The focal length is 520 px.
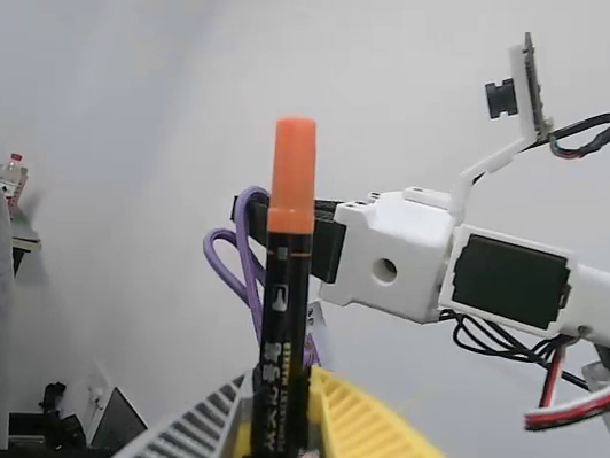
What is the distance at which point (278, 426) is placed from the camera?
124mm

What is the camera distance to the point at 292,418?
125mm

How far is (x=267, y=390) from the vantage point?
4.94 inches

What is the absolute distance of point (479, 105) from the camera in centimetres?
104.9

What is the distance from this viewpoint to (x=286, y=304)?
0.13m
